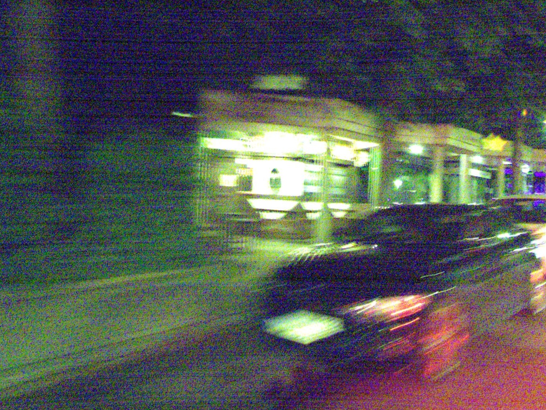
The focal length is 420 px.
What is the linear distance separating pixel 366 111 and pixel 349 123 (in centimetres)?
63

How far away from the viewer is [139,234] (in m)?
6.30

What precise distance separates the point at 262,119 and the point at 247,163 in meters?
2.81

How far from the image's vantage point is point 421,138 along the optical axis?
13.9 m

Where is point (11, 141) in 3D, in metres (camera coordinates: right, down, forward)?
(-3.79, -0.89, 5.81)

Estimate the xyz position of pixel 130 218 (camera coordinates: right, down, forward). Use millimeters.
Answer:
(-2128, 189, 6161)

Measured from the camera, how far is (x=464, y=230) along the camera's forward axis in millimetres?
4498

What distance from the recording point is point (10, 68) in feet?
17.9

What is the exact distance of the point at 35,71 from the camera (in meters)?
5.45

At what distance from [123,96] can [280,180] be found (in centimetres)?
467

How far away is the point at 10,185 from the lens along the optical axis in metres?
5.28

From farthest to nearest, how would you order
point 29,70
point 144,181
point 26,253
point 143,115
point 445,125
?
point 445,125
point 143,115
point 144,181
point 29,70
point 26,253

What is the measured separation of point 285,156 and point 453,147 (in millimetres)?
6776

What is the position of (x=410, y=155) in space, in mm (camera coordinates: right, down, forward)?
(6143, -2140, 19769)

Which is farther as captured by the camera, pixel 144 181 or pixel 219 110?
pixel 219 110

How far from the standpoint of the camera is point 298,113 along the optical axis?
9.54 meters

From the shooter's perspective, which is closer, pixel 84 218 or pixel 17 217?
pixel 17 217

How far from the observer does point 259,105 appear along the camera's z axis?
30.6ft

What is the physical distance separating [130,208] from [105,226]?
450 millimetres

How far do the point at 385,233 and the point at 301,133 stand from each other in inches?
244

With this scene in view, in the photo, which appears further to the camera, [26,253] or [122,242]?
[122,242]

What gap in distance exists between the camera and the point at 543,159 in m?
22.2

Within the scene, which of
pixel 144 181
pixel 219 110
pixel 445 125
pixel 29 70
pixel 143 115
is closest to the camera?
pixel 29 70
